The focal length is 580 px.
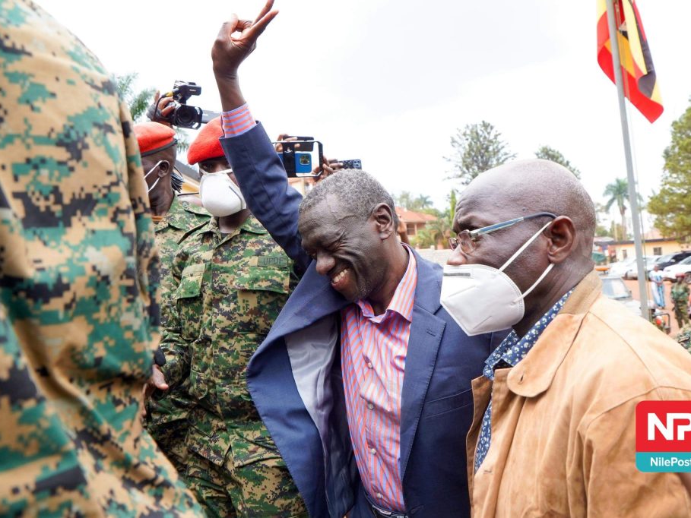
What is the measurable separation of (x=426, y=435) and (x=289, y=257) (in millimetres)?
1174

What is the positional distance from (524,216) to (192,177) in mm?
17012

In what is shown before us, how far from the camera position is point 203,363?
319 cm

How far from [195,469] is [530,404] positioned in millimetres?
2200

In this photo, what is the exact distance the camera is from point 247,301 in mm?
3005

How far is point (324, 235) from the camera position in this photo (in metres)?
2.46

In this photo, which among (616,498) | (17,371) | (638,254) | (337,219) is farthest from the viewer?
(638,254)

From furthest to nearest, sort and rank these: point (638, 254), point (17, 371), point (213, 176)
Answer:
point (638, 254), point (213, 176), point (17, 371)

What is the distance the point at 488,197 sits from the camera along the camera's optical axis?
2031 mm

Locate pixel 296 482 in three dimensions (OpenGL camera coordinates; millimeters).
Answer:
(-204, -926, -2399)

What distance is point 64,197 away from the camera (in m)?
0.84

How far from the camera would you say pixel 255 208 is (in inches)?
104

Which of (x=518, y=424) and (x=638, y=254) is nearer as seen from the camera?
(x=518, y=424)

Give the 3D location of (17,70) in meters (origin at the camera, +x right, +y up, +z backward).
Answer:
(-0.46, 0.26, -0.82)

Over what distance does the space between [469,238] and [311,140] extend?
4.87ft

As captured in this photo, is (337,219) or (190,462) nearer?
(337,219)

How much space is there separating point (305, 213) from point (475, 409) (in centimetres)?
109

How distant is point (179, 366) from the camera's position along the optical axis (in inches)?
130

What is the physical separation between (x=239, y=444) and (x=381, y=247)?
125 cm

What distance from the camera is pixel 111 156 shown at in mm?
911

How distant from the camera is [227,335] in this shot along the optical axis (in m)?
3.02

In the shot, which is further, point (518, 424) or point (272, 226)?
point (272, 226)

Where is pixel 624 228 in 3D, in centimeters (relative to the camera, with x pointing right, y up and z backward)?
(3740, 403, -7716)
